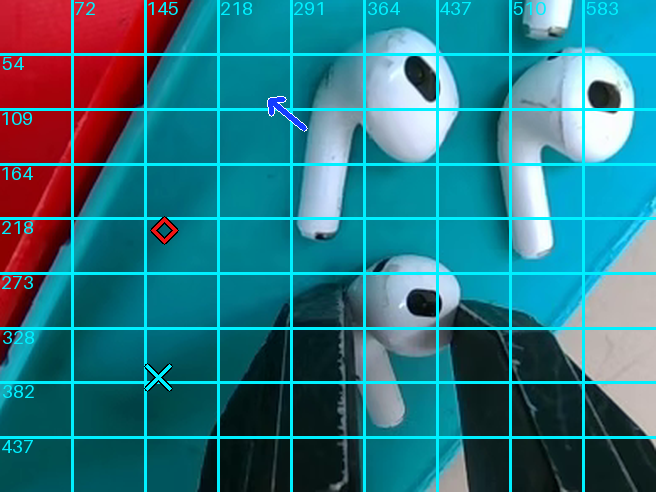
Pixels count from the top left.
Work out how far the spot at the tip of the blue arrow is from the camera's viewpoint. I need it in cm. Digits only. 9.7
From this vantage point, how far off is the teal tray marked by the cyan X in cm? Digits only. 10.5
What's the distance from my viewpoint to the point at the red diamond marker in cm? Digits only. 10.2
